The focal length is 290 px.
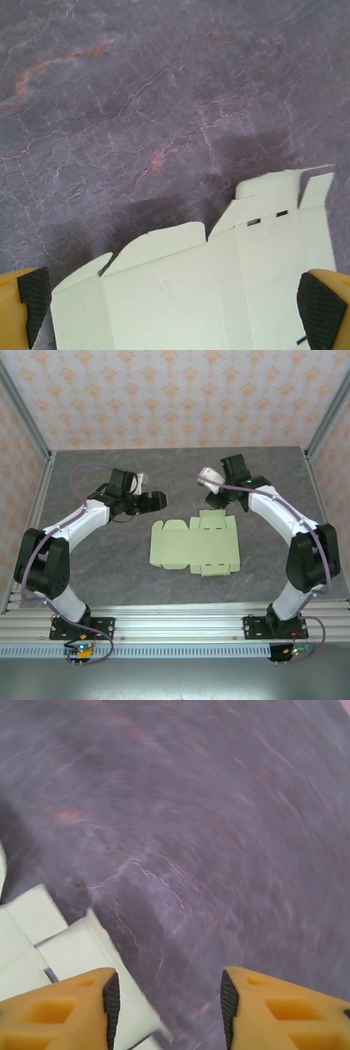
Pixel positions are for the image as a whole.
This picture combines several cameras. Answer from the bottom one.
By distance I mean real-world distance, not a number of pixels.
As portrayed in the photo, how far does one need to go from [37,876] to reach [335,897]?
28.5 centimetres

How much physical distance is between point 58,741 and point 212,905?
7.69 inches

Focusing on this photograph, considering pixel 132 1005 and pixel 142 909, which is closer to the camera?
pixel 132 1005

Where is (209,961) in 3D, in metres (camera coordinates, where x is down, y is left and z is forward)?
(0.075, -0.029, 0.249)

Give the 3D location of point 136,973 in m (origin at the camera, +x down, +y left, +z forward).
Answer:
(0.080, 0.031, 0.231)

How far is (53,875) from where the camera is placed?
0.223 metres

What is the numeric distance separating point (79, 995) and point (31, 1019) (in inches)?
0.46

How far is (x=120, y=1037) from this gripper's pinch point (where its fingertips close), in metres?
0.151

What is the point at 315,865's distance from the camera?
0.296 m

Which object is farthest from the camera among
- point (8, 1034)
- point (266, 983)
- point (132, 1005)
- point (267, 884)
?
point (267, 884)

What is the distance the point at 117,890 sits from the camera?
0.236 meters

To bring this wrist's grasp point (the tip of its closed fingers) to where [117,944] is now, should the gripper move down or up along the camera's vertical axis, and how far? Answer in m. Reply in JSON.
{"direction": "down", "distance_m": 0.022}

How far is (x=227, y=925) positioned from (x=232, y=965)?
3.5cm

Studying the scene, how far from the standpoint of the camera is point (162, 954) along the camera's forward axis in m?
0.239

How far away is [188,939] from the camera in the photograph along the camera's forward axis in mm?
247

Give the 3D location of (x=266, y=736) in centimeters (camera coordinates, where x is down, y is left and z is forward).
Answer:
(-14.7, -9.7, 30.2)

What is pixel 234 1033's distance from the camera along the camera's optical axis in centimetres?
8.0

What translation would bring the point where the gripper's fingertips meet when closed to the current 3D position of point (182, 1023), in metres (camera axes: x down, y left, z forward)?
(0.088, -0.008, 0.142)

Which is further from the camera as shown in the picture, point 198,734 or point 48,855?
point 198,734

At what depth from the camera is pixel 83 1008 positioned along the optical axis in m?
0.065

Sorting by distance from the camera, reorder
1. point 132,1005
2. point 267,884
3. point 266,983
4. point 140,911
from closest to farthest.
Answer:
point 266,983
point 132,1005
point 140,911
point 267,884

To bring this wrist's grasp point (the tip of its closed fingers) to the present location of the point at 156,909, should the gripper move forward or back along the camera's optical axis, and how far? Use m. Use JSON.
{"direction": "forward", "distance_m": 0.149}

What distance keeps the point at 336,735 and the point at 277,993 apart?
1.185ft

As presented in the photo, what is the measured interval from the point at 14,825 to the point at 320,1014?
23.4 cm

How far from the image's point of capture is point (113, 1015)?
0.089m

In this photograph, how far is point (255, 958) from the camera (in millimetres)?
262

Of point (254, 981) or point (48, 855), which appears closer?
point (254, 981)
